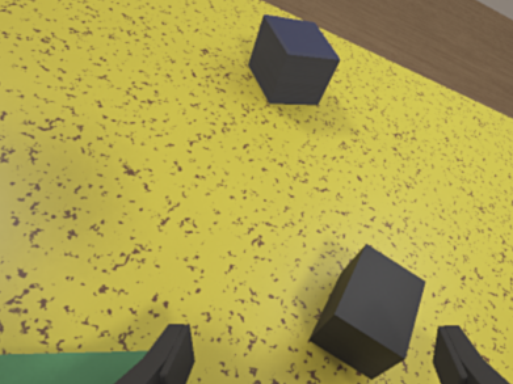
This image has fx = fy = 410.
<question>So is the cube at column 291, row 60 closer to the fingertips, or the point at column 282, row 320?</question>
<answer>The point at column 282, row 320</answer>
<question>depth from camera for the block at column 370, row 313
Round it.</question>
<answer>0.16 metres</answer>
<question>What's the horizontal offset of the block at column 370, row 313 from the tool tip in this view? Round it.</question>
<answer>0.02 metres to the right</answer>
